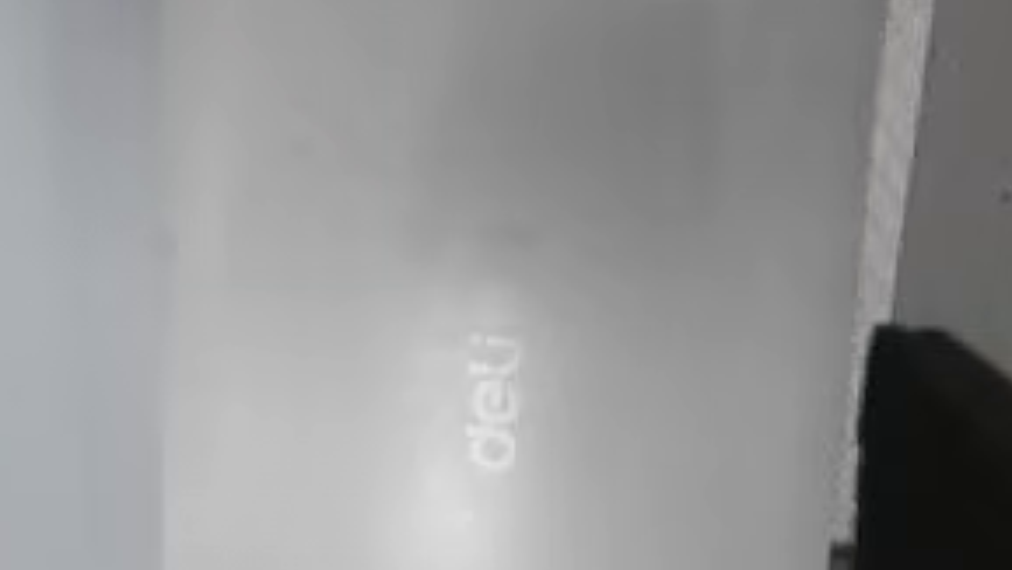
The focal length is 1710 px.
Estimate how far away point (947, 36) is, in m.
0.177
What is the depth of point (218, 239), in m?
0.153
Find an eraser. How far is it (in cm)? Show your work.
Pixel: (506, 194)
Edge pixels: (172, 218), (861, 261)
Size in the image = √((861 - 172)² + (261 - 218)²) = 690 px
Real size ≈ 6.1 cm
Distance = focal length × real size / size in the image = 1710 × 6.1 / 690 = 15.1 cm
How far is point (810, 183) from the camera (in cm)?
15.0
